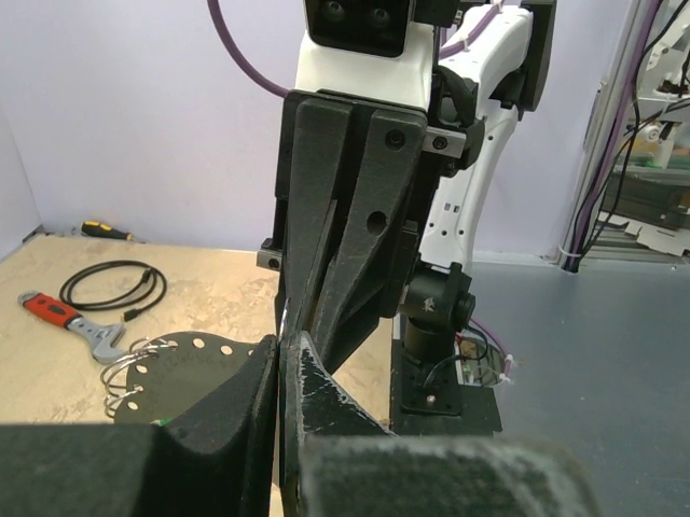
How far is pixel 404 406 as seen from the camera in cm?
54.1

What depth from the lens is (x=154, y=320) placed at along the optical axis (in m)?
0.669

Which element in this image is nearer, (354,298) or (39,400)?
(354,298)

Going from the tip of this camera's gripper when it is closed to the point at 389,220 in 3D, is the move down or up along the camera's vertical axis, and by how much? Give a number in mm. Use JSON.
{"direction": "up", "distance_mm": 40}

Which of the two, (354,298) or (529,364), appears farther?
(529,364)

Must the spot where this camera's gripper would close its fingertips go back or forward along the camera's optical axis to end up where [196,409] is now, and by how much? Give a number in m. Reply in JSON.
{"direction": "back", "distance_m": 0.064}

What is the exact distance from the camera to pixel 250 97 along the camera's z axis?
756 millimetres

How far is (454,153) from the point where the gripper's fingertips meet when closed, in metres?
0.107

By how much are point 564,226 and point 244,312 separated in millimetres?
550

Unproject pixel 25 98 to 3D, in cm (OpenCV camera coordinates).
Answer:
(-58.4, -29.3, 80.2)

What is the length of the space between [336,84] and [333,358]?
0.374 feet

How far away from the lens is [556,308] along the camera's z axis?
2.368 ft

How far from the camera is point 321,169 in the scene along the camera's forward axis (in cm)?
18.5

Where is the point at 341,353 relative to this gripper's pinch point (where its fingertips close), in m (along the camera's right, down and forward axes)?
(0.017, 0.015, 0.049)

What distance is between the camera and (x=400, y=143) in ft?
0.599

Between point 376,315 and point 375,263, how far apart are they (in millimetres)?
36

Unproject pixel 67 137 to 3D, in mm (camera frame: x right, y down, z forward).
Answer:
(-522, -228, 832)

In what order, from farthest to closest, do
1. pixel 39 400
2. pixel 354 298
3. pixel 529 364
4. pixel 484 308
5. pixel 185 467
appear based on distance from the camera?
pixel 484 308 > pixel 529 364 > pixel 39 400 > pixel 354 298 > pixel 185 467

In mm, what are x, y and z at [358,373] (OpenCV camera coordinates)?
(16, 147, 595)

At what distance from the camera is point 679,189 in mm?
1123

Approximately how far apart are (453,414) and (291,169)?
427mm

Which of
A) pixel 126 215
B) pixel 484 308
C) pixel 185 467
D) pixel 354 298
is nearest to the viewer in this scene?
pixel 185 467

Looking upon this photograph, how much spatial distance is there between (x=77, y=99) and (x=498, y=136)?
2.350 ft

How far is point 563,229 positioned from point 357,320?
707 millimetres

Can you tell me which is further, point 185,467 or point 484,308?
point 484,308

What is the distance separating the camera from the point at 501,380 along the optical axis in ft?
1.923

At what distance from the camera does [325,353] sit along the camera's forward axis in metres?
0.170
